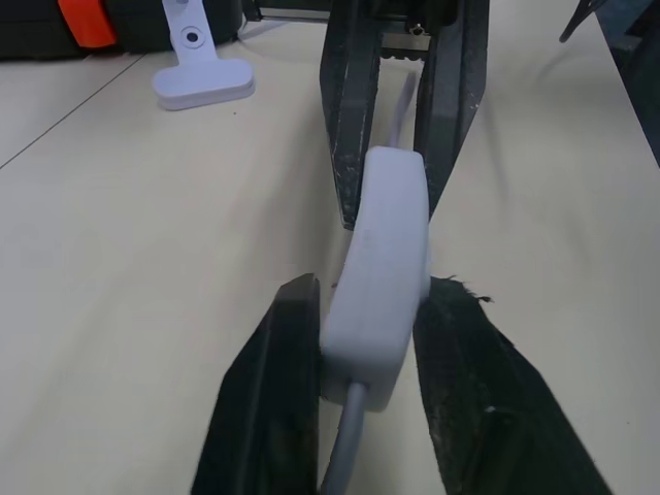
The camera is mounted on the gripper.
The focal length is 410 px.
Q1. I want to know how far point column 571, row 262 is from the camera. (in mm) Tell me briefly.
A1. The distance from the camera to point column 571, row 262 is 189 mm.

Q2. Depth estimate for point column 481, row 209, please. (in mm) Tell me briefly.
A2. Looking through the camera, point column 481, row 209 is about 213 mm away.

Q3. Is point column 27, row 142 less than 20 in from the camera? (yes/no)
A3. yes

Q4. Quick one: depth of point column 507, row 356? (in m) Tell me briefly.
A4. The estimated depth of point column 507, row 356 from the camera is 0.066 m.

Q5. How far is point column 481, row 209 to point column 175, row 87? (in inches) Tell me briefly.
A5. The distance from point column 481, row 209 to point column 175, row 87 is 8.7 in.

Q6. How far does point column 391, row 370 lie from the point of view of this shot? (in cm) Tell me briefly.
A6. Point column 391, row 370 appears at a camera distance of 7.1 cm.

